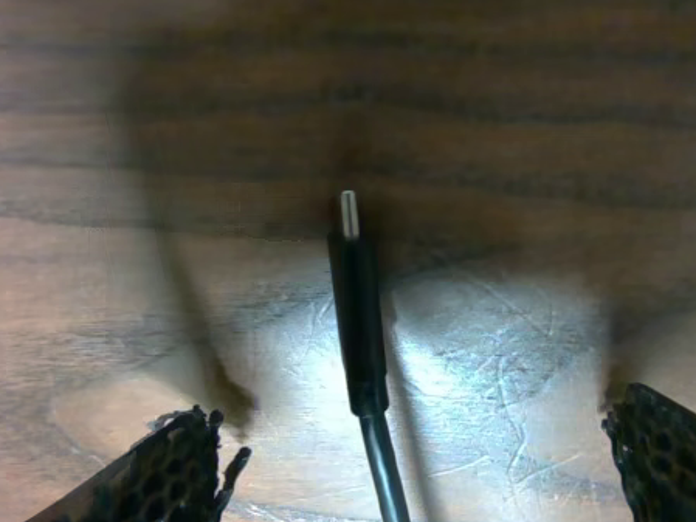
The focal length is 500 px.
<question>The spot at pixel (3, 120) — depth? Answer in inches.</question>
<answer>3.2 in, roughly.</answer>
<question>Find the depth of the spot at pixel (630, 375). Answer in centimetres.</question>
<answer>About 9.1 cm.</answer>
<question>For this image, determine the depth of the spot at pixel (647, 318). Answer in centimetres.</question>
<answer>8.5 cm from the camera.</answer>
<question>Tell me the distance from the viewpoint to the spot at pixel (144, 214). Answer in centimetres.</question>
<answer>Around 8.7 cm.</answer>
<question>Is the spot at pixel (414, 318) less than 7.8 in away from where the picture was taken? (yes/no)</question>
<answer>Yes</answer>
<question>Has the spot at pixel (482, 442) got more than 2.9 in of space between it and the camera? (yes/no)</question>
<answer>Yes</answer>
